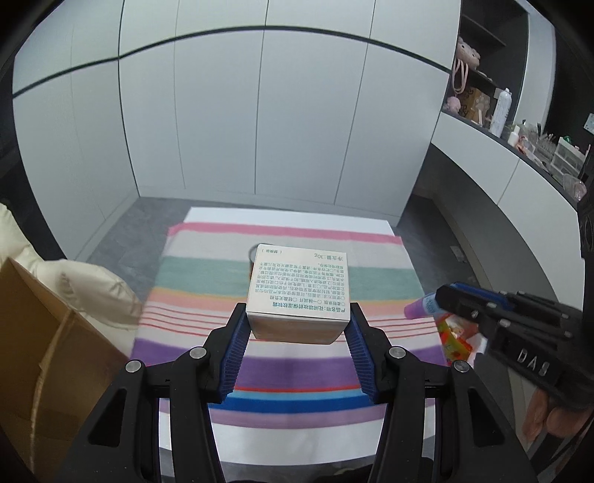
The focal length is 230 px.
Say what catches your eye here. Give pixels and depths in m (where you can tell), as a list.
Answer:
- box [301, 290]: 0.113 m
- carton [37, 353]

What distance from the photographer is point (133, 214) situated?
1.208 metres

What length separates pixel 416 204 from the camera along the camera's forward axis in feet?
5.450

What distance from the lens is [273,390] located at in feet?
0.930

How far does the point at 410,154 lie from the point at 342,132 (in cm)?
39.0

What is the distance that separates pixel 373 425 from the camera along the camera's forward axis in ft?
0.822

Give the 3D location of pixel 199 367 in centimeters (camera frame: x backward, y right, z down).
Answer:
(-6.9, -3.5, 4.2)

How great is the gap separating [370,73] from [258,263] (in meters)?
1.111

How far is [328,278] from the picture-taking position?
0.118 meters

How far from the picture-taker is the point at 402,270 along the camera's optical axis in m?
0.481

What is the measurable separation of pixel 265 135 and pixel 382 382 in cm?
119.1

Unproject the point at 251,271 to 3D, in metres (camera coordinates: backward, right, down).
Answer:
(-0.412, -0.082, 0.036)

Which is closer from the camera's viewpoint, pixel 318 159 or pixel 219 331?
pixel 219 331

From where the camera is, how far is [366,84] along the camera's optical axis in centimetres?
81.7

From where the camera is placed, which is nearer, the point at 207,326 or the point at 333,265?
the point at 333,265

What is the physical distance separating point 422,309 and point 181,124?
4.411 ft

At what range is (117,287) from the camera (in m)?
0.315

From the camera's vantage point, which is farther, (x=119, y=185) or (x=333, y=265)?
(x=119, y=185)
